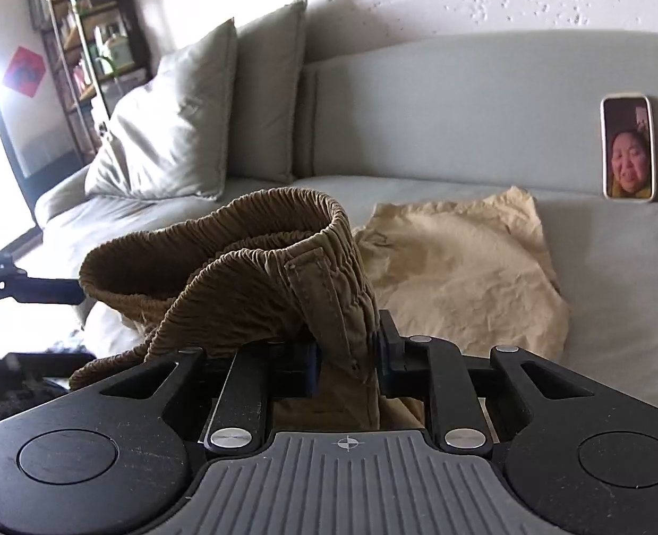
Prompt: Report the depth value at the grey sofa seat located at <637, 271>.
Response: Roughly 35.5 centimetres

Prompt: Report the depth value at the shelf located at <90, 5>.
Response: Roughly 150.5 centimetres

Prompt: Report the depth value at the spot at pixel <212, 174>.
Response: Roughly 92.0 centimetres

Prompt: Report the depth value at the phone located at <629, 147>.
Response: Roughly 42.9 centimetres

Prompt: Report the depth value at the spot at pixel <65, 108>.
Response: Roughly 239.3 centimetres

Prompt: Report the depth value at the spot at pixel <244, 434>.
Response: Roughly 6.3 centimetres

